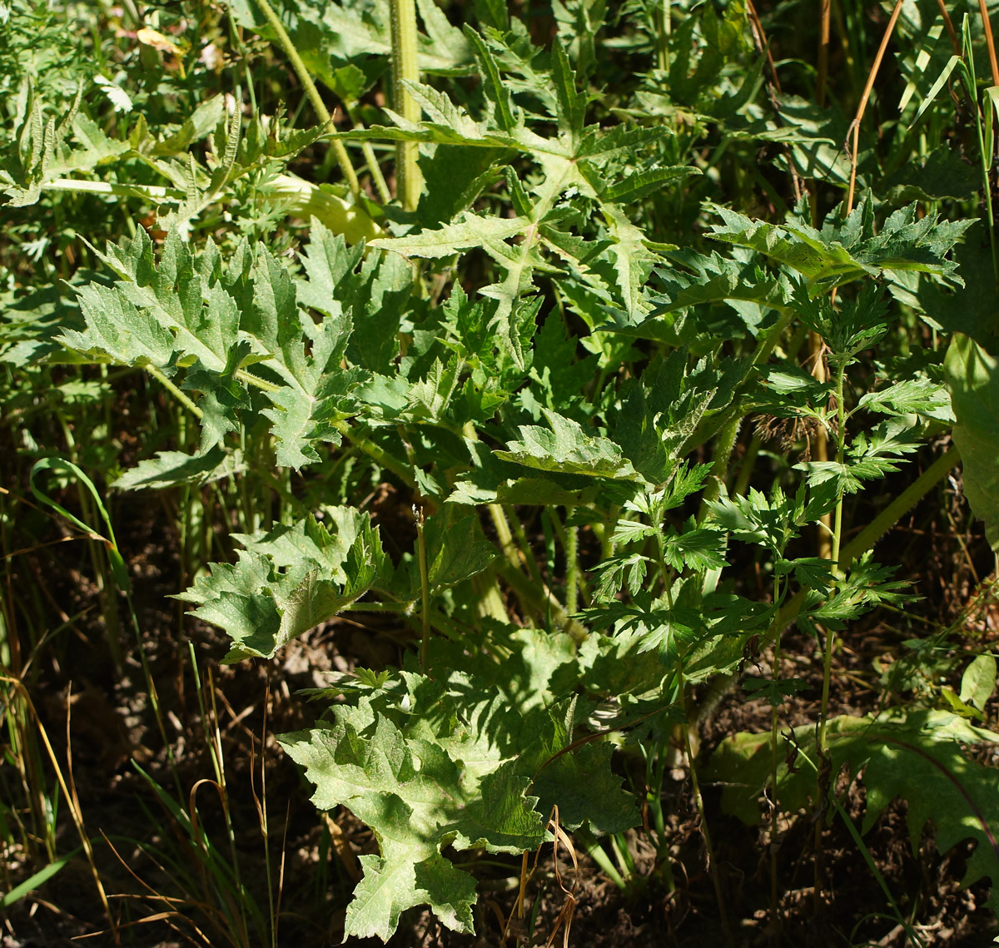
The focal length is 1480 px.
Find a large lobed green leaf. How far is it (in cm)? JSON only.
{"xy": [456, 773], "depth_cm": 102.1}
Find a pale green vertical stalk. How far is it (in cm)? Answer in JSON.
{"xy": [830, 633], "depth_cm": 103.9}
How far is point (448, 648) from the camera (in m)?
1.142
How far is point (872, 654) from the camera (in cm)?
135.7
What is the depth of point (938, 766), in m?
1.076
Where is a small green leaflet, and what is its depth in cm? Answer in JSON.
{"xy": [568, 449], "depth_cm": 99.1}
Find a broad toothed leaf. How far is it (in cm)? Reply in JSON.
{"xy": [289, 582], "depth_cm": 99.9}
